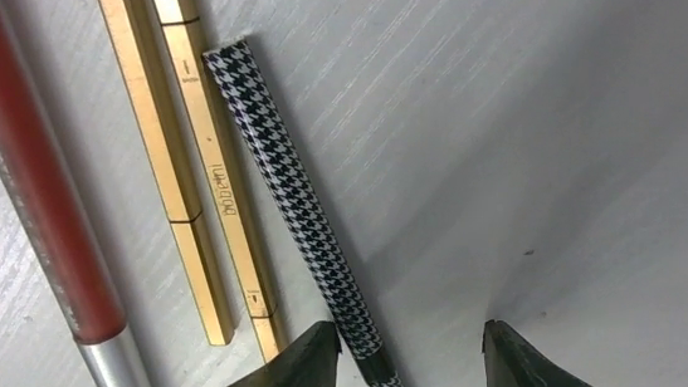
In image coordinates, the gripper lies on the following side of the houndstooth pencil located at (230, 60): right.
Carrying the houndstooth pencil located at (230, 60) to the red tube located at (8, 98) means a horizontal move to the left in the frame.
